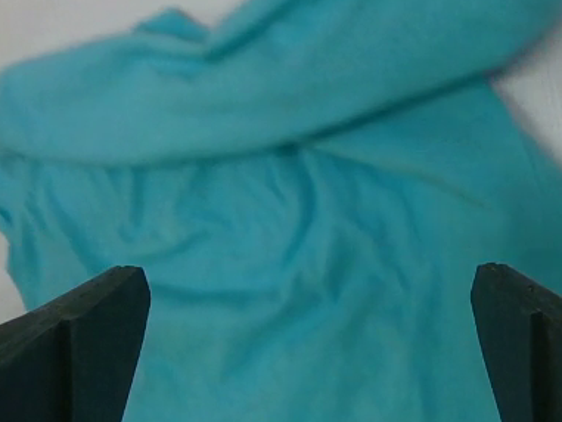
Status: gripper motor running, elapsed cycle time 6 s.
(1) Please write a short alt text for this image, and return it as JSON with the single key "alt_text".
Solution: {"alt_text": "A teal cloth on a pale surface, seen between two dark gripper fingers."}
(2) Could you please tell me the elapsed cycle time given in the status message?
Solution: 6 s
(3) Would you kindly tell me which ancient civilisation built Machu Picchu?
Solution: The Inca
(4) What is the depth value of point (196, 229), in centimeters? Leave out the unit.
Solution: 33.4
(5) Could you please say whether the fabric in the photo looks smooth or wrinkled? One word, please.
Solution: Wrinkled
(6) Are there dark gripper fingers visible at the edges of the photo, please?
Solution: Yes, a dark finger is visible at each side near the bottom.
